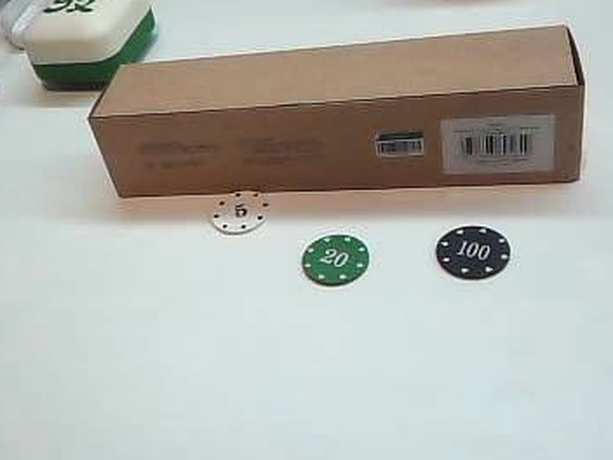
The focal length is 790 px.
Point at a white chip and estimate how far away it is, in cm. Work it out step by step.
Pixel: (239, 213)
Endpoints: (211, 213), (267, 213)
Size in pixels = 267 - 211 = 56 px
Actual size ≈ 3.7 cm
Distance = focal length · actual size / size in pixels = 790 · 3.7 / 56 = 52.2 cm
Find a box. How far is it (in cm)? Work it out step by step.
Pixel: (460, 108)
Endpoints: (98, 142), (582, 101)
Size in pixels = √((582 - 98)² + (142 - 101)²) = 486 px
Actual size ≈ 29.0 cm
Distance = focal length · actual size / size in pixels = 790 · 29.0 / 486 = 47.1 cm
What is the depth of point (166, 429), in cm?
39.6
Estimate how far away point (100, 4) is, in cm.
64.8
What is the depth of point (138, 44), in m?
0.68
